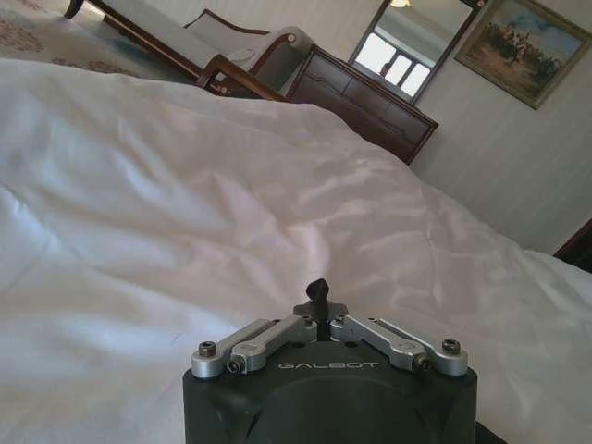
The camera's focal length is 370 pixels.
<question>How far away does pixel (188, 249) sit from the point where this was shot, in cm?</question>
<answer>25.6 cm</answer>
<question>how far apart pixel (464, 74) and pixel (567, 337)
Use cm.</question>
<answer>297.6 cm</answer>
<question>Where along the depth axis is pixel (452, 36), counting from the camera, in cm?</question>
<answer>294.9 cm</answer>
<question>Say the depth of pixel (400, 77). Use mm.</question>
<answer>3127 mm</answer>
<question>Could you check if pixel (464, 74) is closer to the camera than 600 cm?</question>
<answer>yes</answer>
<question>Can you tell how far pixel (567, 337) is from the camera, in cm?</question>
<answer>59.5 cm</answer>
